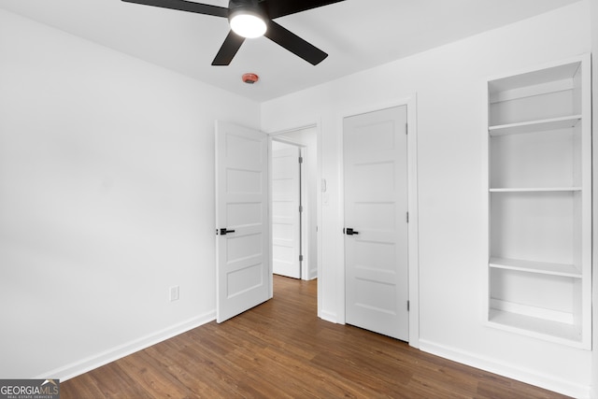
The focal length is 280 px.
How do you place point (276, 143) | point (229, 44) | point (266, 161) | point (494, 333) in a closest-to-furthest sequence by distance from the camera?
point (229, 44) < point (494, 333) < point (266, 161) < point (276, 143)

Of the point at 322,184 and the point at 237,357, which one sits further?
the point at 322,184

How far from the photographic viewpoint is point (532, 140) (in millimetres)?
2129

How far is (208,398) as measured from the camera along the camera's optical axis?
1830 mm

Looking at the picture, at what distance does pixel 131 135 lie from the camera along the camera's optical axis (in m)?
2.43

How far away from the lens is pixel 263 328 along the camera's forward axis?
2.81 metres

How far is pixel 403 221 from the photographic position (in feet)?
8.28

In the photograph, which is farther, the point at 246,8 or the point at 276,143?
the point at 276,143

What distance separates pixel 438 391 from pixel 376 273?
103 centimetres

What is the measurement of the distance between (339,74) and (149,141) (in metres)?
1.95

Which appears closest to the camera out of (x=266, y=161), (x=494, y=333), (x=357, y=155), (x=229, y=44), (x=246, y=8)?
(x=246, y=8)

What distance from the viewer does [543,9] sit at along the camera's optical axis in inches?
73.5

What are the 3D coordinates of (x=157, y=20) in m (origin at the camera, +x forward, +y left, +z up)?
(1.94, 1.00, 1.26)

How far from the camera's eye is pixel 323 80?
9.72 ft

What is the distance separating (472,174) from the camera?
217cm

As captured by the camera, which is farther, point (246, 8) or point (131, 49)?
point (131, 49)

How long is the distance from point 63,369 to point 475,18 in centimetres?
389

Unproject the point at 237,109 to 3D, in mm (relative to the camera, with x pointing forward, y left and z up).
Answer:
(3344, 740, 1085)

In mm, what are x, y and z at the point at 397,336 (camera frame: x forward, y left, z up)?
(2545, -907, -1264)

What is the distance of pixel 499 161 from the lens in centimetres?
226

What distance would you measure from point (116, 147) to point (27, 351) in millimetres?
1577

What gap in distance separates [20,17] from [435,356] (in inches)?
157

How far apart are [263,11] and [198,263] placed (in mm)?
2408
